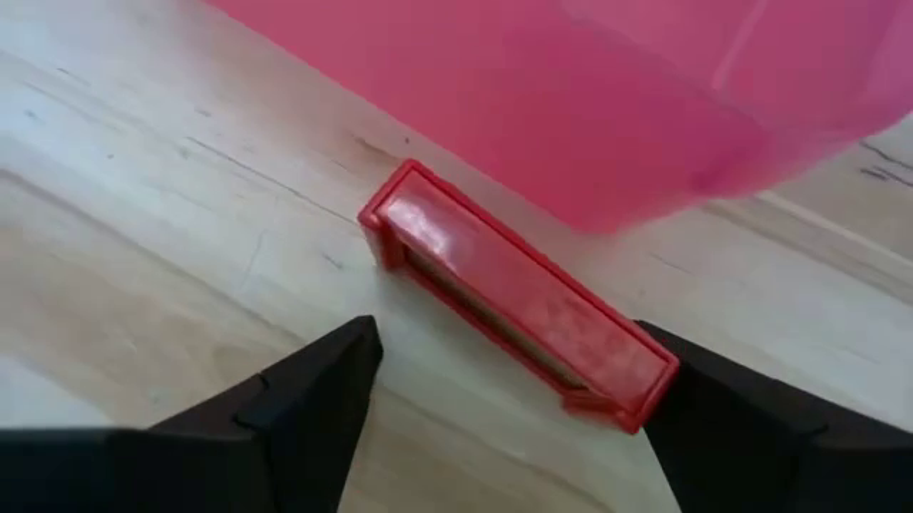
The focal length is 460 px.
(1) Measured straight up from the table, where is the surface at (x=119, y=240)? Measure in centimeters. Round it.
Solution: 0 cm
